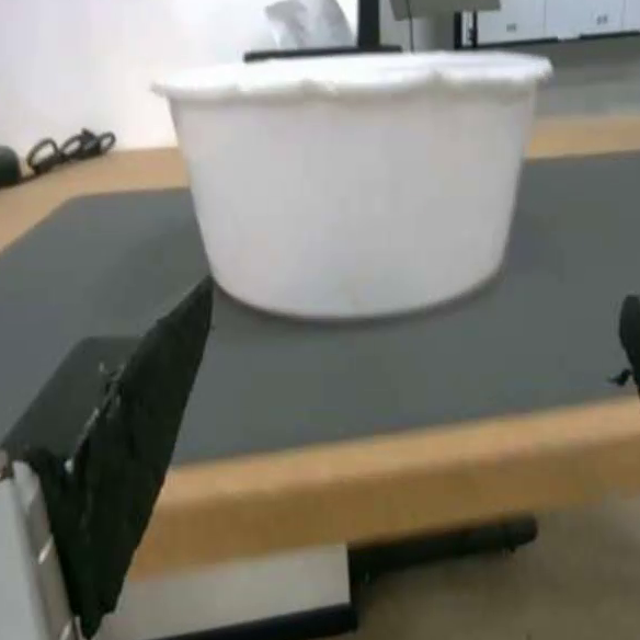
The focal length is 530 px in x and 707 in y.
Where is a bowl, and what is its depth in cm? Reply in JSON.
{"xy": [354, 191], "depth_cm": 24.3}
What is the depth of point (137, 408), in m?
0.092
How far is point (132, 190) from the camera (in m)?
0.551
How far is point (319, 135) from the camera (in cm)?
23.2
